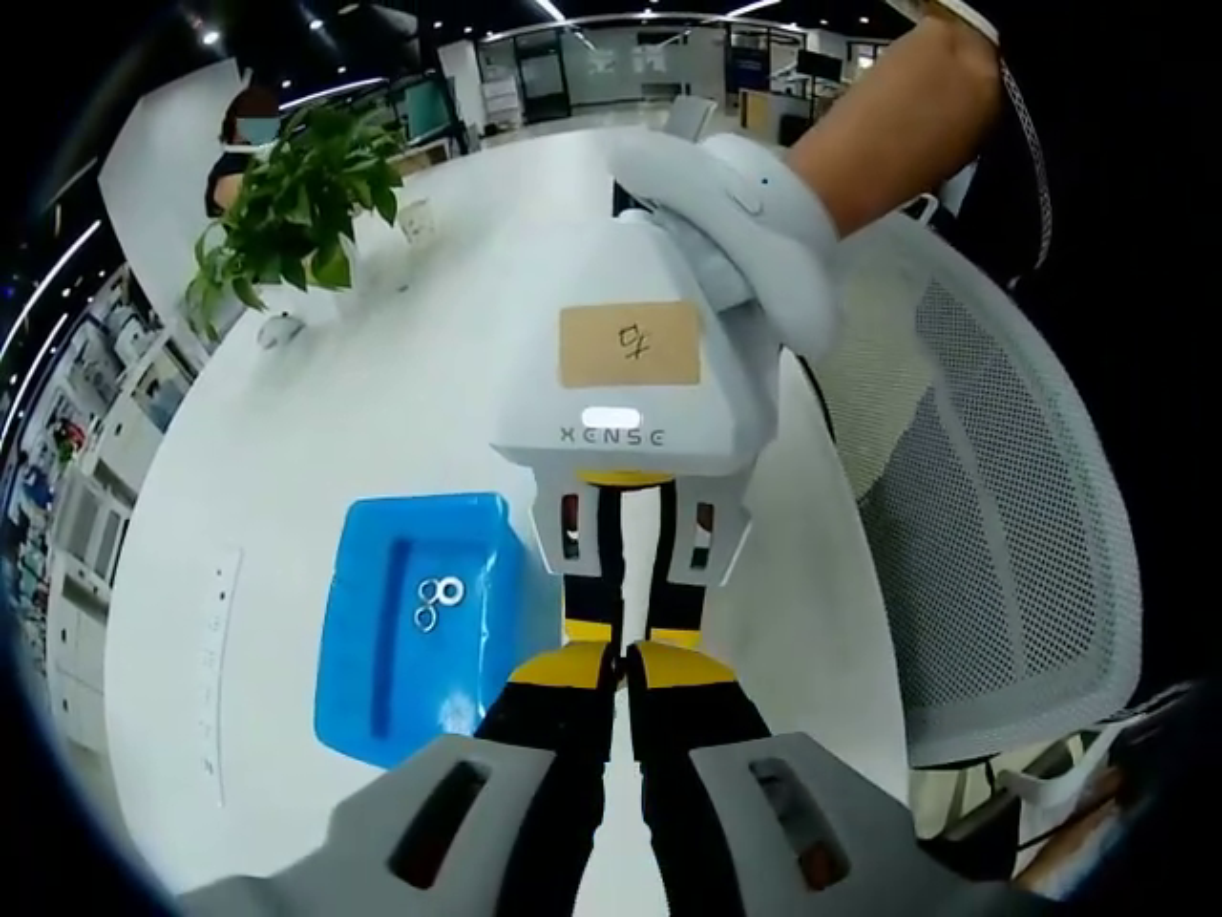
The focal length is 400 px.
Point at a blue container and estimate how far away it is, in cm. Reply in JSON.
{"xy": [401, 686], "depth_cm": 20.8}
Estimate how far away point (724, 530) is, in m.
0.146
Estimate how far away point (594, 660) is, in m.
0.102
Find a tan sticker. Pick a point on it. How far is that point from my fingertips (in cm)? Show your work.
Where the fingertips would meet: at (631, 649), depth ~ 11.6 cm
Tan sticker: at (634, 342), depth ~ 6.9 cm
Forward = object depth - fingertip depth = 6.9 - 11.6 = -4.7 cm
Right of the fingertips ~ -0.1 cm
Down from the fingertips ~ -7.9 cm
Straight-line distance = sqrt(forward**2 + right**2 + down**2) = sqrt((-4.7)**2 + (-0.1)**2 + (-7.9)**2) = 9.2 cm
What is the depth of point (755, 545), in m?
0.250
